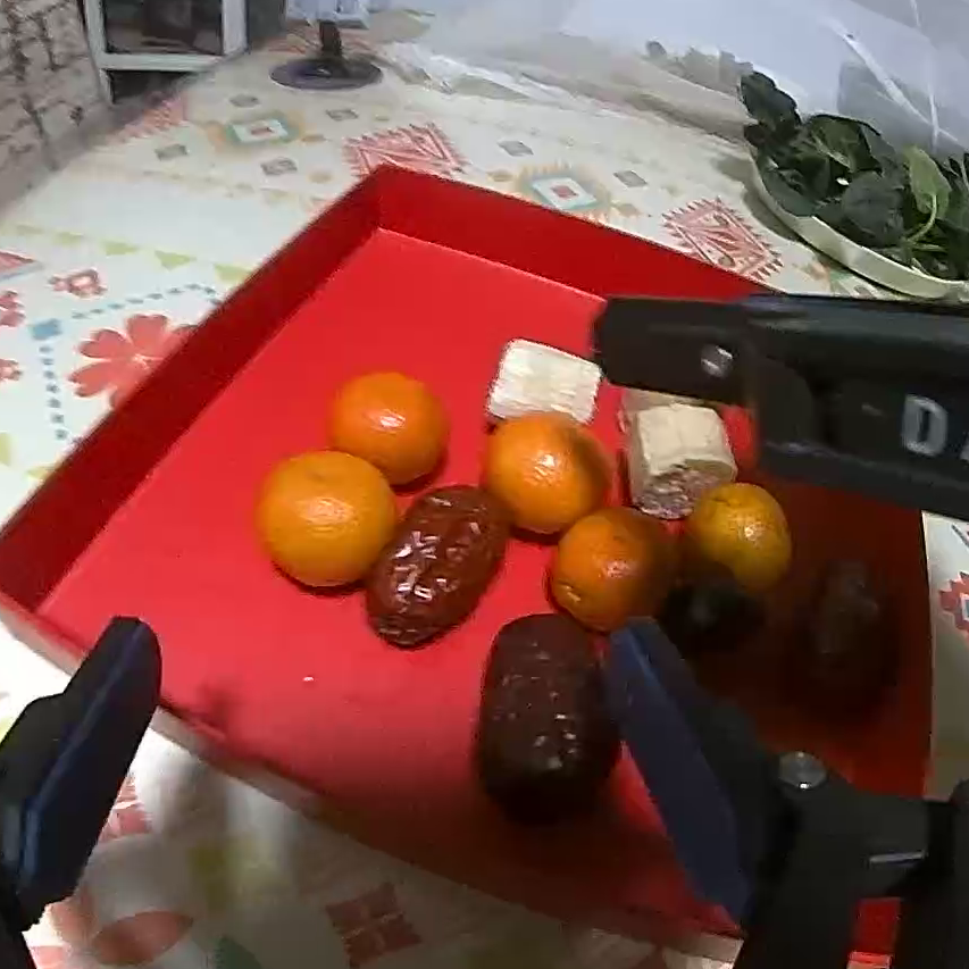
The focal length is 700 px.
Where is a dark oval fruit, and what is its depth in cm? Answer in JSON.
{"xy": [443, 558], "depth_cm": 16.5}
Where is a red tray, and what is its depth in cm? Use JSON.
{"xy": [418, 275], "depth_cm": 28.2}
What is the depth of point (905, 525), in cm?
17.3
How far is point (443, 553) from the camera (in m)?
0.165
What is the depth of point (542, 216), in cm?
26.8
